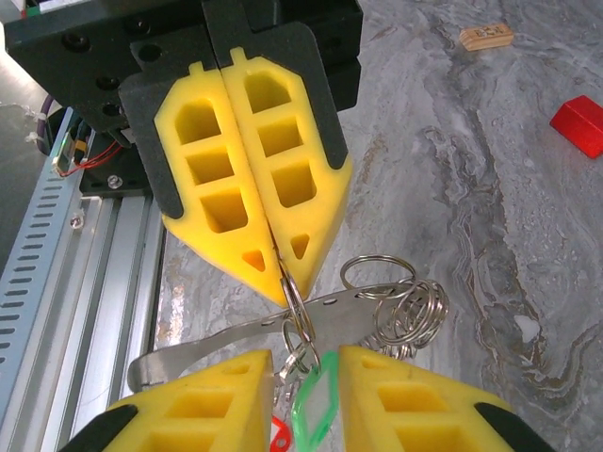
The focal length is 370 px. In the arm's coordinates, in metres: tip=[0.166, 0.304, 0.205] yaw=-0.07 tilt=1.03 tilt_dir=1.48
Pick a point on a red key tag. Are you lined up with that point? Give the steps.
Red key tag: at (279, 430)
Going straight down, the gripper lands at: (298, 432)
Gap right in the image ≈ -0.013 m
Gap up in the image ≈ 0.001 m
Image right, in the arm's axes = (cos(yaw), sin(yaw)) = (cos(-0.07), sin(-0.07)) = (0.998, -0.070)
Image up, in the arm's axes = (-sin(yaw), cos(yaw)) = (0.070, 0.998)
Move = gap right × image right + gap up × image up = -0.013 × (0.998, -0.070) + 0.001 × (0.070, 0.998) = (-0.013, 0.002) m
New position = tip + move = (0.166, 0.304) + (-0.013, 0.002) = (0.153, 0.306) m
Length of the move = √((-0.013)² + 0.002²) = 0.013 m
Lined up (within 0.02 m)? 0.013 < 0.02, so yes
